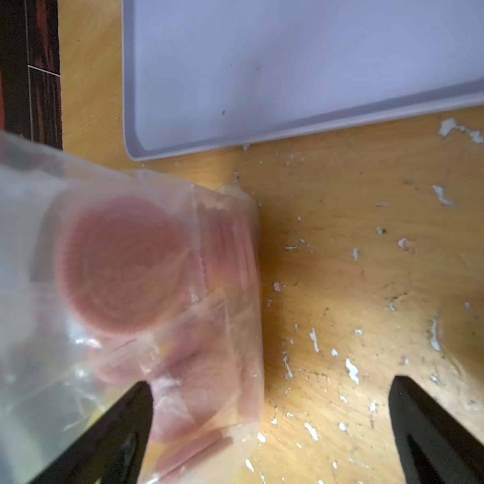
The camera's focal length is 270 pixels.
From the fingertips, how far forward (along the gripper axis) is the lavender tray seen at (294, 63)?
Around 11.3 cm.
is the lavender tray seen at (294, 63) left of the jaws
No.
